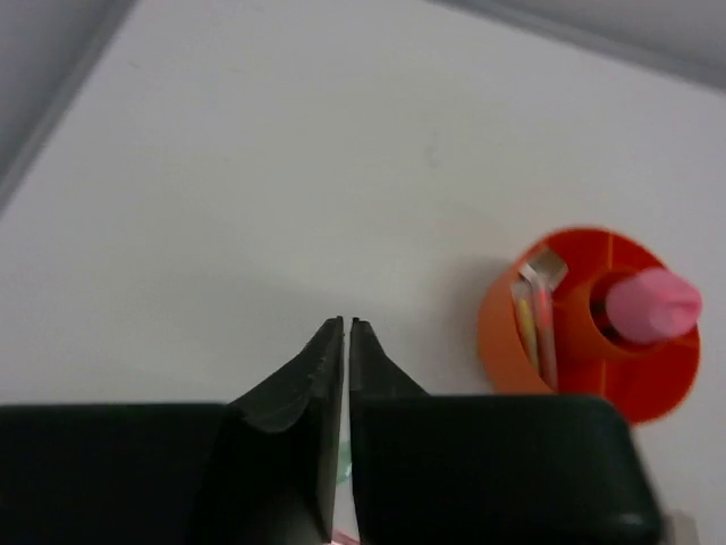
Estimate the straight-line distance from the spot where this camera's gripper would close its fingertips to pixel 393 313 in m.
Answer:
0.250

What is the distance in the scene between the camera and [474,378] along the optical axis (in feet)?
1.262

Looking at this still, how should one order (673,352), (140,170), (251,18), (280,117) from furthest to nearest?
(251,18), (280,117), (140,170), (673,352)

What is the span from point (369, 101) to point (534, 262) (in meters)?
0.258

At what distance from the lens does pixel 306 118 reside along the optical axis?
0.460 m

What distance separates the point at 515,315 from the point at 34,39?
0.581 meters

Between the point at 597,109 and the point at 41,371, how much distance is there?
2.000ft

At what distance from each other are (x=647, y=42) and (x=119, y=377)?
72.0 centimetres

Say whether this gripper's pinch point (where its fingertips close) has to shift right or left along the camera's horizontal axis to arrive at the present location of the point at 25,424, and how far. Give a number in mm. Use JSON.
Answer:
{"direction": "left", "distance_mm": 19}

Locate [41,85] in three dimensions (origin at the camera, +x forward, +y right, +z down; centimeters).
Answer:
(51.4, -38.1, -21.9)

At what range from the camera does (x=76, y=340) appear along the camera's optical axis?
0.355 meters

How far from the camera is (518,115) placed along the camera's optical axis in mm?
495

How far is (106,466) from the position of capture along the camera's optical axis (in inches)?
1.22

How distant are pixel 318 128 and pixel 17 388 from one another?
343 mm

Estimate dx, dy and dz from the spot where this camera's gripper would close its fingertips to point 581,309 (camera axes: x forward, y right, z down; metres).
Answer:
(0.155, 0.154, 0.006)

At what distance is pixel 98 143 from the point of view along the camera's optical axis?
1.380 feet

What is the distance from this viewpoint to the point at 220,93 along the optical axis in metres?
0.458

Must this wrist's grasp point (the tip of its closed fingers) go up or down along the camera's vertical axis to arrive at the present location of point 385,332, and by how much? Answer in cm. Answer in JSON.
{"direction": "down", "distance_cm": 3.3}

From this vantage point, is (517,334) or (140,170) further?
(140,170)

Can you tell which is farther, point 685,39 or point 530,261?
point 685,39

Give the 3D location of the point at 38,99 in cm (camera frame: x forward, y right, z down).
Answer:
(51.3, -38.4, -20.3)

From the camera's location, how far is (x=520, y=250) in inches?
17.17

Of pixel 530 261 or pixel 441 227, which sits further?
pixel 441 227

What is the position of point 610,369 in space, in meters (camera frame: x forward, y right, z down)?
(0.345, 0.190, 0.075)

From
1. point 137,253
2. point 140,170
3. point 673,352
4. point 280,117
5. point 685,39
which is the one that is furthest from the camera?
point 685,39

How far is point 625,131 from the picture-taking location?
0.506 meters

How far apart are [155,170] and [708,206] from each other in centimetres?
57.9
